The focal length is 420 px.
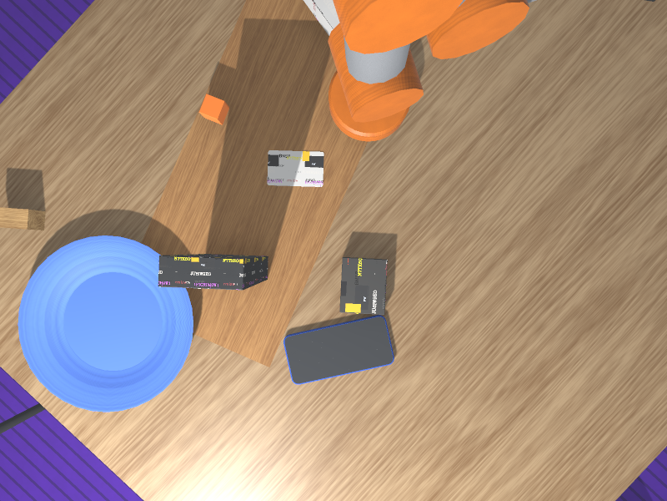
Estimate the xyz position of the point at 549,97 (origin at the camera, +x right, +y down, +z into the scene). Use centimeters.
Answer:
(33.2, -23.5, 64.9)

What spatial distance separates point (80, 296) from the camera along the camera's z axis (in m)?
0.653

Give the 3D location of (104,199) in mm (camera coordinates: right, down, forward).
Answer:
(-355, -78, 656)

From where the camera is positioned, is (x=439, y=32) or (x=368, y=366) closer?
(x=439, y=32)

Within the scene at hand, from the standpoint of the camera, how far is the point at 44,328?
2.117 feet

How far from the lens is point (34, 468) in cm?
150.3

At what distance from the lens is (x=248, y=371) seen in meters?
0.655

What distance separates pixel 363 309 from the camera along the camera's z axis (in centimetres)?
62.8

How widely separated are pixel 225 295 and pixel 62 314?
0.831ft

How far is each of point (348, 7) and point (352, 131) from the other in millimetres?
318

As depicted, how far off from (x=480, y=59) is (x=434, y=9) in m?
0.378

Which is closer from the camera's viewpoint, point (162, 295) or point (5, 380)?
point (162, 295)

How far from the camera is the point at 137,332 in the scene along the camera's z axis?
25.67 inches

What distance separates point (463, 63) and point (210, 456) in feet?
2.368

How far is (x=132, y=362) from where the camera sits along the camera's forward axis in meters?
0.652

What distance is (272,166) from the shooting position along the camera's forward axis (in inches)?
25.67

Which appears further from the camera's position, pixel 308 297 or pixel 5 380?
pixel 5 380

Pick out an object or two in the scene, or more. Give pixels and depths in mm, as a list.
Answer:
- block (22,219): 621 mm
- box (363,285): 628 mm
- cube (214,108): 624 mm
